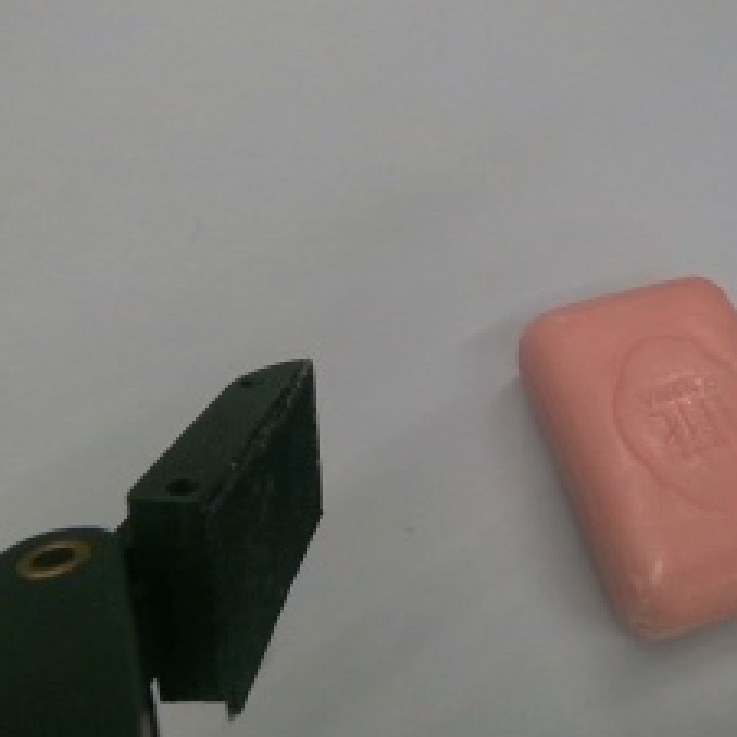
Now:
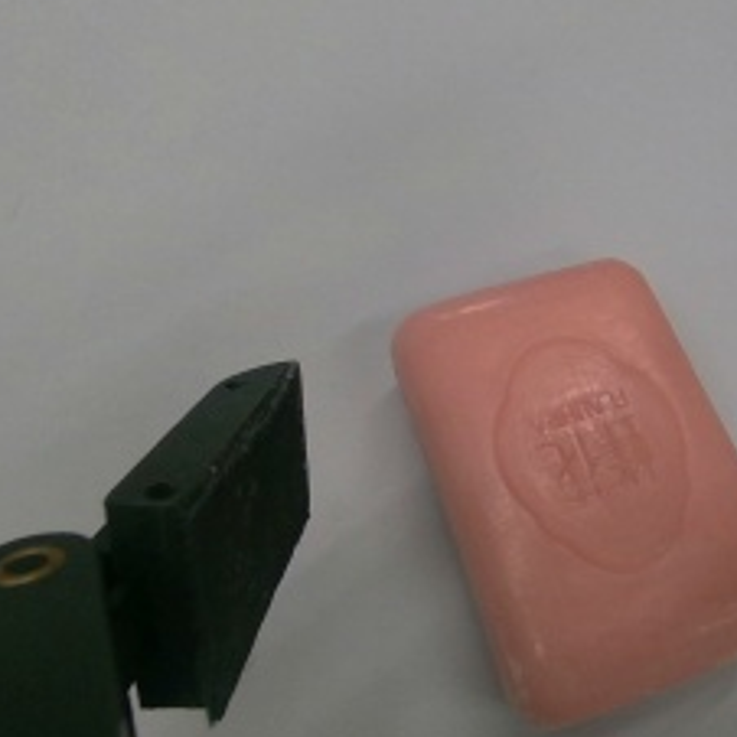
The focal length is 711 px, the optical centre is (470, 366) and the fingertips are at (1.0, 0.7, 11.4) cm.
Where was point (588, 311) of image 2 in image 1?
[681, 315]
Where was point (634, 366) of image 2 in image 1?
[720, 358]
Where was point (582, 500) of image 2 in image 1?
[685, 456]
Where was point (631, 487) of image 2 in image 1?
[723, 448]
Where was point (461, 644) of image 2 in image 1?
[577, 581]
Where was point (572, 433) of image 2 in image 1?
[675, 406]
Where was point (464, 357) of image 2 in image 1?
[585, 348]
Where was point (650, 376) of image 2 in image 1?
[733, 366]
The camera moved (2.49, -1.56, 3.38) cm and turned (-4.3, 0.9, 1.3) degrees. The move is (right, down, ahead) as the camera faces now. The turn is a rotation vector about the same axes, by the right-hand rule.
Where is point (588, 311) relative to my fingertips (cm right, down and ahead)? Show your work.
In image 1: (681, 315)
Lens distortion: small
Without the rotation = (681, 315) rotated by (4.3, -0.9, -1.3) degrees = (669, 257)
Shift in x = 669 - 588 = 81 px
Pixels from centre = 669 - 470 = 199 px
Depth = (focal length · move right - pixels from centre · move ahead) / shift = (711 · 2.49 - 199 · 3.38) / 81 = (1770.39 - 672.62) / 81 = 1097.77 / 81 = 13.6 cm
Right of the camera = (x - centre x) · depth / focal length = (588 - 470) · 13.6 / 711 = 2.3 cm
Down from the camera = (y - centre y) · depth / focal length = (311 - 366) · 13.6 / 711 = -1.1 cm
From the fingertips = (right, down, depth) - fingertips = (2.3, -1.1, 13.6) - (1.0, 0.7, 11.4) = (1.3, -1.8, 2.2) cm
Between the fingers? no
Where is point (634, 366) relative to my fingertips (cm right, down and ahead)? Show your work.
In image 1: (720, 358)
Lens distortion: small
Without the rotation = (720, 358) rotated by (4.3, -0.9, -1.3) degrees = (708, 299)
Shift in x = 708 - 634 = 74 px
Pixels from centre = 708 - 470 = 238 px
Depth = (focal length · move right - pixels from centre · move ahead) / shift = (711 · 2.49 - 238 · 3.38) / 74 = (1770.39 - 804.44) / 74 = 965.95 / 74 = 13.1 cm
Right of the camera = (x - centre x) · depth / focal length = (634 - 470) · 13.1 / 711 = 3.0 cm
Down from the camera = (y - centre y) · depth / focal length = (366 - 366) · 13.1 / 711 = 0.0 cm
From the fingertips = (right, down, depth) - fingertips = (3.0, 0.0, 13.1) - (1.0, 0.7, 11.4) = (2.0, -0.7, 1.7) cm
Between the fingers? no
